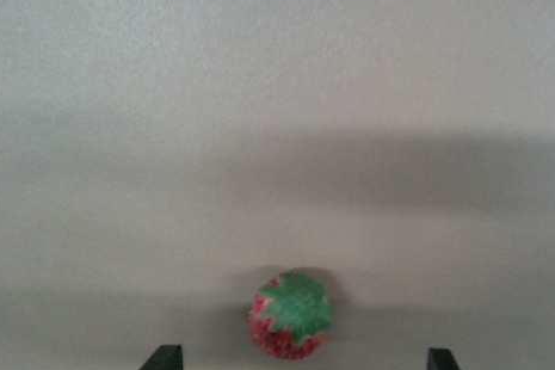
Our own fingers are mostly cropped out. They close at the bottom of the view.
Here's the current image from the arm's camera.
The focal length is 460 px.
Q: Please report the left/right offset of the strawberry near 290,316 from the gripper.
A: 0.7 centimetres to the left, roughly.
